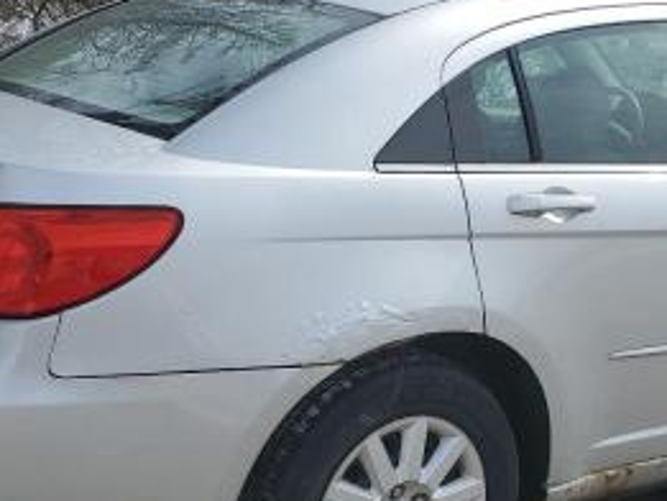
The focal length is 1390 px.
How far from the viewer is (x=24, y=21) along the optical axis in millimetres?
7526

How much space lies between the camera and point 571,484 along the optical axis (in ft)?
11.3

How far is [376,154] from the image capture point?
306cm

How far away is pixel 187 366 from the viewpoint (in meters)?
2.75

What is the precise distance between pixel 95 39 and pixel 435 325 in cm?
135

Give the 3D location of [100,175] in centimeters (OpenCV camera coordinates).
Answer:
(-45, -15, 277)

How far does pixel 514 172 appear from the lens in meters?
3.25

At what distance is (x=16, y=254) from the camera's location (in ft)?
8.83

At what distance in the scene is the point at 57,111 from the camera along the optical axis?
3242 millimetres

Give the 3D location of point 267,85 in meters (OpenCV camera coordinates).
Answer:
(-0.14, -0.36, 3.09)

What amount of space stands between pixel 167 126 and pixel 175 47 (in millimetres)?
508

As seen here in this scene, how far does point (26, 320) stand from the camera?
2.66m

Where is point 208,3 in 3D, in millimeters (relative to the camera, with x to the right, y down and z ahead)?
(-331, -658, 3765)

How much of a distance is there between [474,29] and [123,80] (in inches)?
33.5

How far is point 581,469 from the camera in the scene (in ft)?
11.3

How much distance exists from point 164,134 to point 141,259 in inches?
15.1
